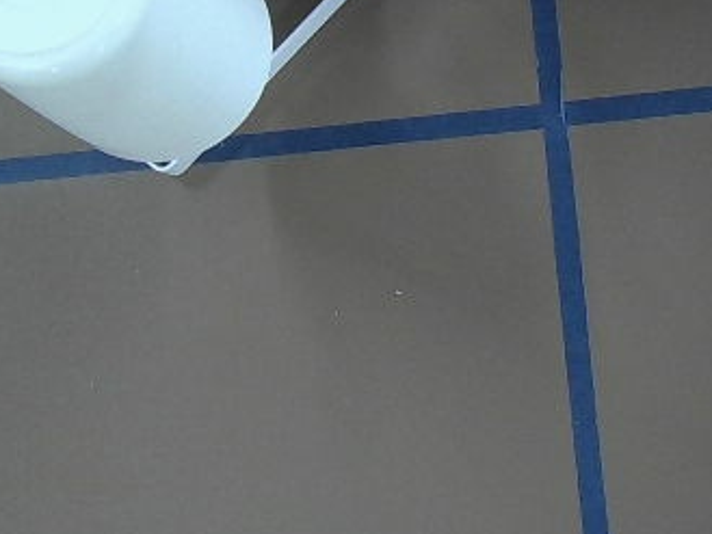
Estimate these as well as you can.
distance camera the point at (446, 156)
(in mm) Roughly 398 millimeters from the viewpoint.
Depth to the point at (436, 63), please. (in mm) Somewhere near 400 millimeters.
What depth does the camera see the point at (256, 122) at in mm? Approximately 412 millimeters.
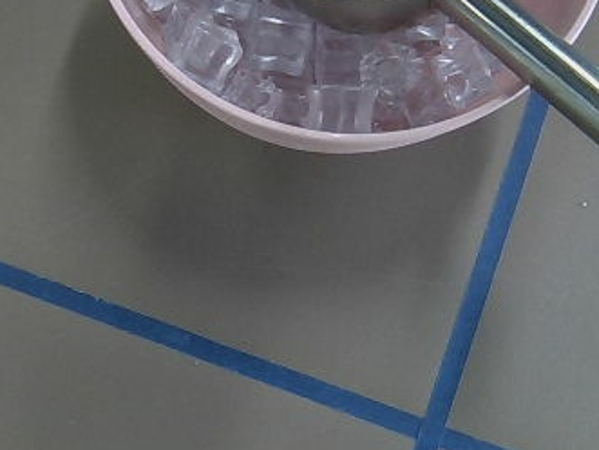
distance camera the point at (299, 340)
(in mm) Roughly 376 millimeters from the viewpoint.
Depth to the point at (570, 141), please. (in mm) Somewhere near 407 millimeters.
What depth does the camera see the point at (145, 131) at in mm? Approximately 389 millimeters.
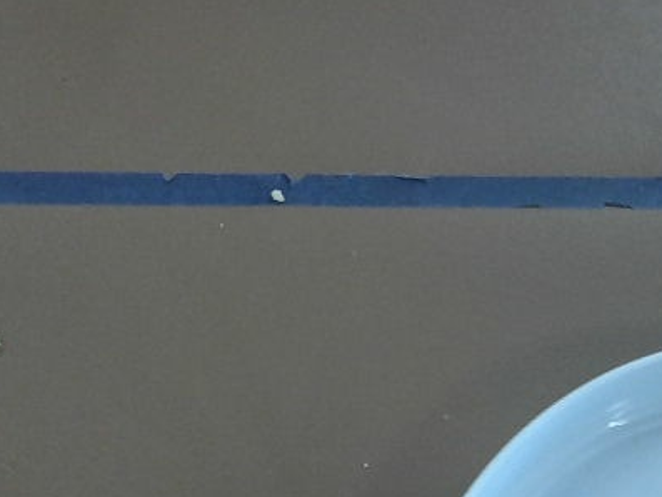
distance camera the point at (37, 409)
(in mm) Roughly 184 millimeters from the viewpoint.
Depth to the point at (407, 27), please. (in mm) Somewhere near 237 millimeters.
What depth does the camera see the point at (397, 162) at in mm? Approximately 216 millimeters.
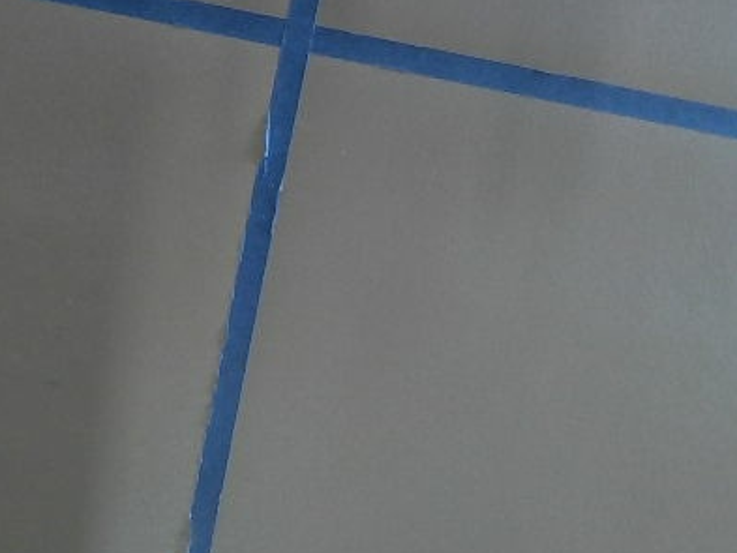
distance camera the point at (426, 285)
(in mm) Roughly 316 millimeters from the viewpoint.
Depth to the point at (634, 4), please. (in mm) Somewhere near 314 millimeters.
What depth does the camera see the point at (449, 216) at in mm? Approximately 314 millimeters.
